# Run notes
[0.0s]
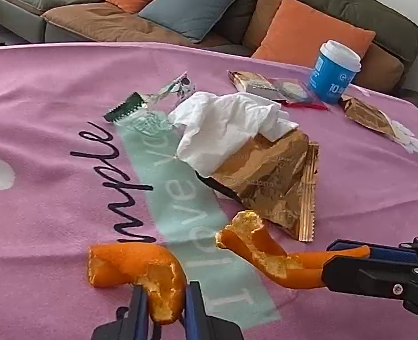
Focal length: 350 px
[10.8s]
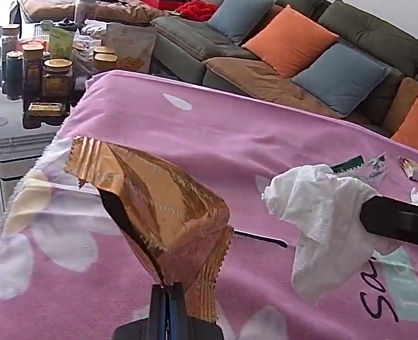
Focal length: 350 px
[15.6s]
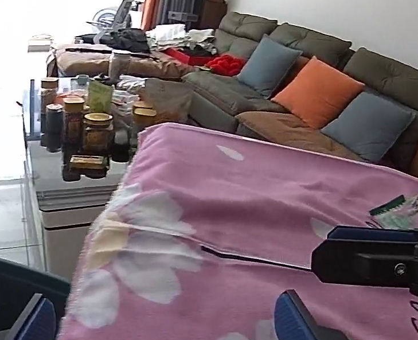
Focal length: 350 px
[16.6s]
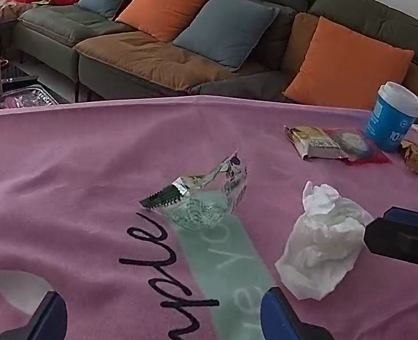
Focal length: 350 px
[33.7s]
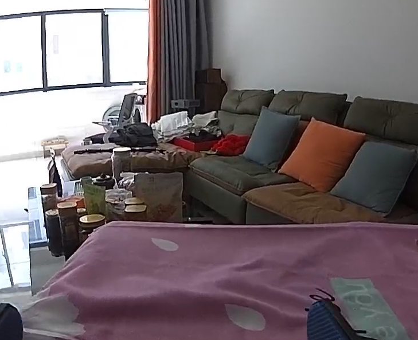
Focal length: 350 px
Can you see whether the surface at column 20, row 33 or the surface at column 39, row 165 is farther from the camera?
The surface at column 39, row 165
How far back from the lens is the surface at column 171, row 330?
About 22.1cm
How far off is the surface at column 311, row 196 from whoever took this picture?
About 163.9cm
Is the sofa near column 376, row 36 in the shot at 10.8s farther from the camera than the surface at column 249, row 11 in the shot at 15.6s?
No
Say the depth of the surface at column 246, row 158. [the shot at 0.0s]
About 21.8cm
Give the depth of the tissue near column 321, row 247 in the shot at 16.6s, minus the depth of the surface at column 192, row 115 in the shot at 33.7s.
-332.5cm
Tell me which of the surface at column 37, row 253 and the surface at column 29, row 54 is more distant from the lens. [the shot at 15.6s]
The surface at column 29, row 54
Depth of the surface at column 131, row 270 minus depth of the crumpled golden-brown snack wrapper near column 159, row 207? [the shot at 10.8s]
About 8.7cm
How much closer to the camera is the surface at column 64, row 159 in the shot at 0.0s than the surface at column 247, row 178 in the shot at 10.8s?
9.5cm
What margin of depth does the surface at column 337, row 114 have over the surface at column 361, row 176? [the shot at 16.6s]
About 9.0cm
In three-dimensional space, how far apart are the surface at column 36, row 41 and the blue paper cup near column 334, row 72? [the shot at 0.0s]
About 157.7cm
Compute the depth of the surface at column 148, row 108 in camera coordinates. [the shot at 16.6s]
About 31.3cm
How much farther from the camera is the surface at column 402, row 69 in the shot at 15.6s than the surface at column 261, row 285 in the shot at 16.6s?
146.6cm
